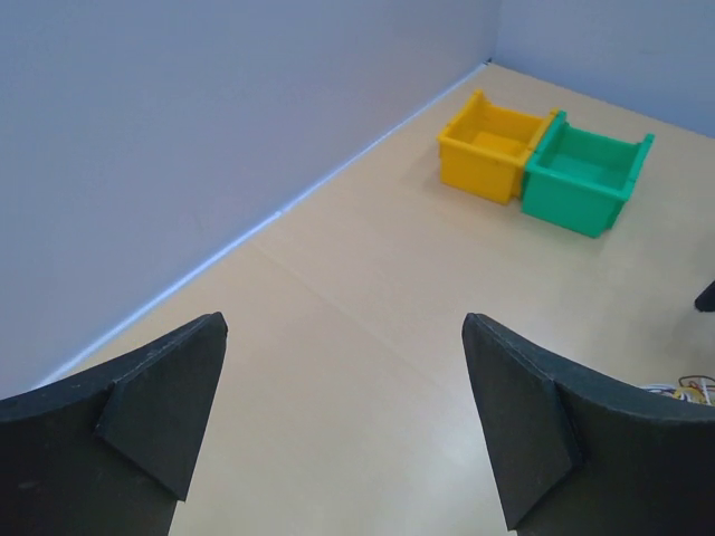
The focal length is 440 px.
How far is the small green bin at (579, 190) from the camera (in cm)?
49.4
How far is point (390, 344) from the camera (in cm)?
47.3
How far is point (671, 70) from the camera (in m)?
0.663
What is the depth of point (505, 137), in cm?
67.6
